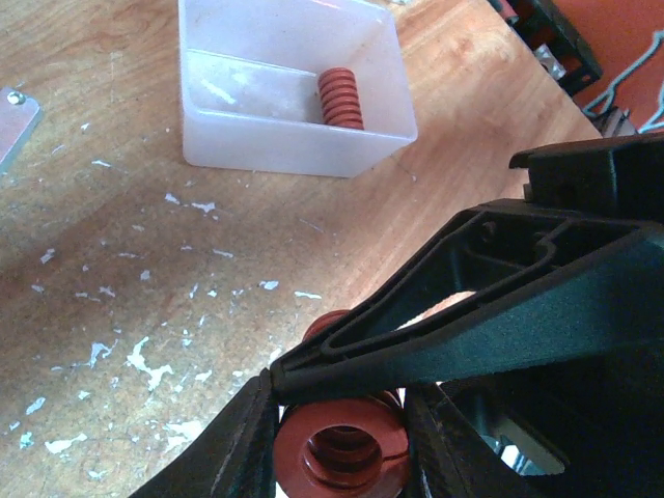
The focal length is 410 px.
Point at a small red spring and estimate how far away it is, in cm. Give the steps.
Location: (337, 87)
Endpoints: (322, 102), (358, 96)
Size in the image = √((358 − 322)² + (102 − 96)²) = 36 px
Physical size ≈ 2.8 cm
Distance = focal length × physical size / size in the image = 410 × 2.8 / 36 = 31.9 cm
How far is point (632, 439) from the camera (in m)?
0.089
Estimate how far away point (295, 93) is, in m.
0.318
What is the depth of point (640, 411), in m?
0.086
